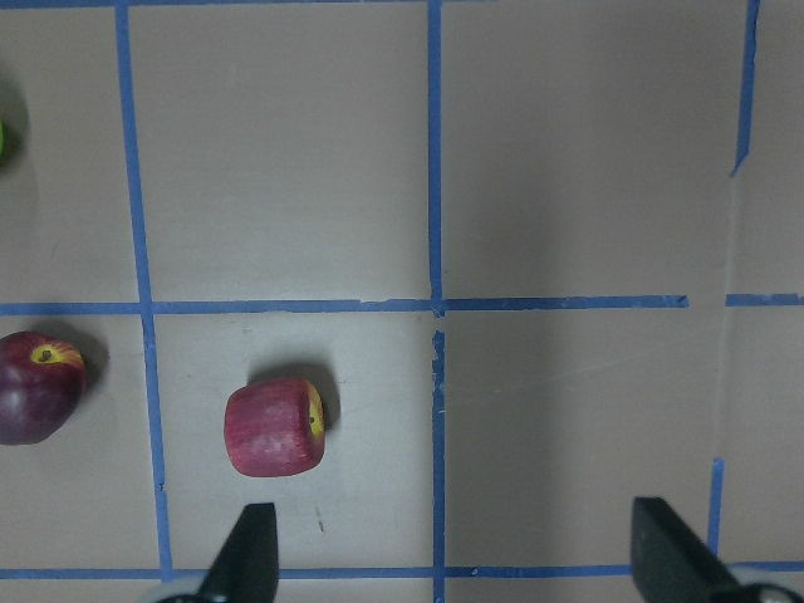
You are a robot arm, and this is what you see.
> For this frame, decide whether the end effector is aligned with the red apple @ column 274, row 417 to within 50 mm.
No.
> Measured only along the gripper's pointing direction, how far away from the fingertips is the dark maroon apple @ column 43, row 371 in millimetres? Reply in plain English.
The along-axis distance from the fingertips to the dark maroon apple @ column 43, row 371 works out to 273 mm.
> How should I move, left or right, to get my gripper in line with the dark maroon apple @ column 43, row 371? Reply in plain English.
Measured against the claw, the dark maroon apple @ column 43, row 371 lies left.
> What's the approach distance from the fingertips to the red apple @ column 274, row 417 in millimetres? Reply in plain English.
The approach-axis offset between the TCP and the red apple @ column 274, row 417 is 260 mm.
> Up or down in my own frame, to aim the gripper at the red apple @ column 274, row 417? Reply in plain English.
In the gripper's own frame, the vertical direction toward the red apple @ column 274, row 417 is down.
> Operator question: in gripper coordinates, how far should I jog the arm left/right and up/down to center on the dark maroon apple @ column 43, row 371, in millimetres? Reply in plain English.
To line the gripper up with the dark maroon apple @ column 43, row 371 in its own frame, it should move 286 mm to the left and 24 mm down.
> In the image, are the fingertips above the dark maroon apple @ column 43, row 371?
No.
